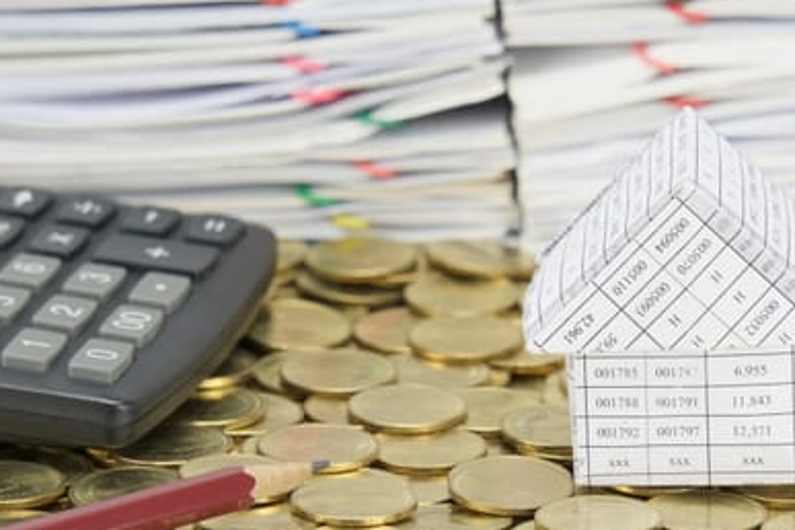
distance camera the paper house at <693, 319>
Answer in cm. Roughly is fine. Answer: 56 centimeters.
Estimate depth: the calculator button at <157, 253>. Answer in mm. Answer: 625 millimeters.
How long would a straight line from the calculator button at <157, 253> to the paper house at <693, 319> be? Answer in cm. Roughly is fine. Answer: 11 centimeters.
